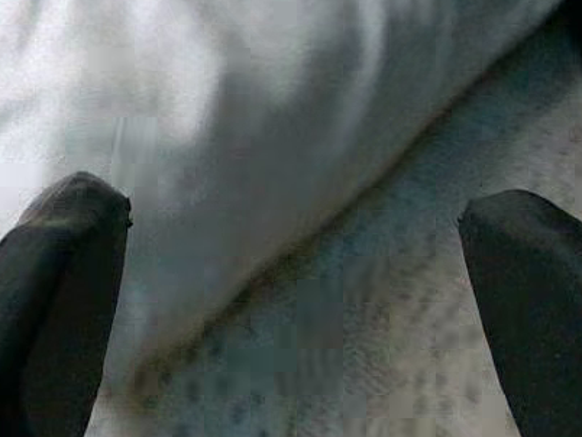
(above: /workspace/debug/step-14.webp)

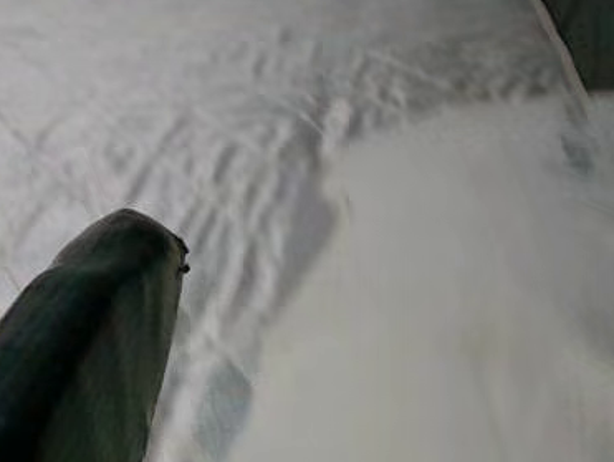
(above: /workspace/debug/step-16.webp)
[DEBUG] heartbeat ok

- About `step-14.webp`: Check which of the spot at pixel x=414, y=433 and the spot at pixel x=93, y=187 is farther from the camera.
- the spot at pixel x=414, y=433
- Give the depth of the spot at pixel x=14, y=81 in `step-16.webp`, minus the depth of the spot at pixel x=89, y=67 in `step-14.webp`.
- 28 in
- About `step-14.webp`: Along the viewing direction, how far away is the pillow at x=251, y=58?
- roughly 10 in
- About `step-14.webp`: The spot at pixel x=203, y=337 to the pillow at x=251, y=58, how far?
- roughly 6 in
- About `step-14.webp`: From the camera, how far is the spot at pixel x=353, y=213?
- roughly 16 in
